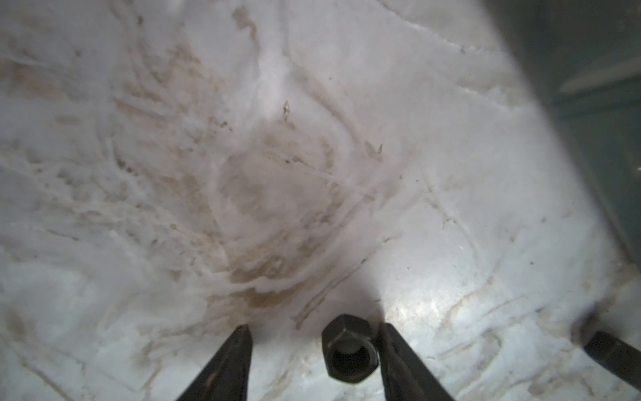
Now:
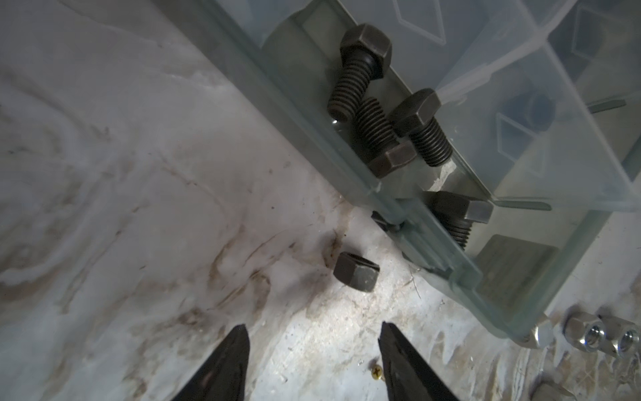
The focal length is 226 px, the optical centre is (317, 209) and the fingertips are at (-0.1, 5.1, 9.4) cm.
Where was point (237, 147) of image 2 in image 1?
[514, 185]
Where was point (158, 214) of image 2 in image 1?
[407, 248]
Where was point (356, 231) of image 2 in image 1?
[624, 308]
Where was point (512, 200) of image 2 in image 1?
out of view
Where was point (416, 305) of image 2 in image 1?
out of view
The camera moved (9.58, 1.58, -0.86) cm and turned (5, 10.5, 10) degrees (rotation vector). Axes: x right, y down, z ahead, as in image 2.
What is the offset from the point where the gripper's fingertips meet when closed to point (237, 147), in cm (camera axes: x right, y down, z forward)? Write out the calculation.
Match in image 1: (514, 185)
Lens distortion: small
Corrected for the turn = (514, 185) rotated by (-5, -10.5, -10) degrees = (445, 180)
Disparity in x = 445 - 237 = 208 px
Pixels from centre = 445 - 317 = 128 px
Depth = (focal length * move right - pixels from centre * move ahead) / disparity = (226 * 9.58 - 128 * (-0.86)) / 208 = (2165.08 - (-110.08)) / 208 = 2275.16 / 208 = 10.9 cm
Right of the camera: about -3.9 cm
Down from the camera: about -2.8 cm
From the fingertips = (right, down, depth) - fingertips = (-3.9, -2.8, 10.9) - (-0.1, 5.1, 9.4) = (-3.8, -7.9, 1.5) cm
If I closed now, would that point be between the fingertips? no
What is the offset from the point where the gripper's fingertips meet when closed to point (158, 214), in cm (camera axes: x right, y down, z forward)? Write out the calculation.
Match in image 1: (407, 248)
Lens distortion: small
Corrected for the turn = (407, 248) rotated by (-5, -10.5, -10) degrees = (370, 254)
Disparity in x = 370 - 158 = 212 px
Pixels from centre = 370 - 317 = 53 px
Depth = (focal length * move right - pixels from centre * move ahead) / disparity = (226 * 9.58 - 53 * (-0.86)) / 212 = (2165.08 - (-45.58)) / 212 = 2210.66 / 212 = 10.4 cm
Right of the camera = (x - centre x) * depth / focal length = (158 - 317) * 10.4 / 226 = -7.3 cm
Down from the camera = (y - centre y) * depth / focal length = (214 - 209) * 10.4 / 226 = 0.2 cm
From the fingertips = (right, down, depth) - fingertips = (-7.3, 0.2, 10.4) - (-0.1, 5.1, 9.4) = (-7.2, -4.9, 1.0) cm
If I closed now, would that point be between the fingertips? no
